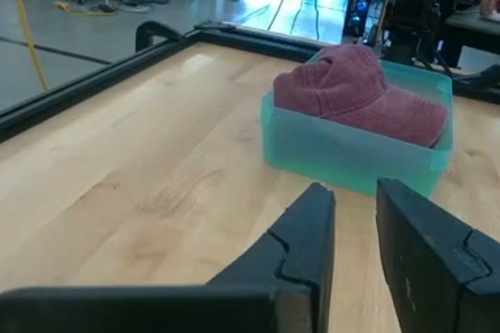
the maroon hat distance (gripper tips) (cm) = 33.6
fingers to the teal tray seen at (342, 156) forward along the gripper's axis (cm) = 26.9
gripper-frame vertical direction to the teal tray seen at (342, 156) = down
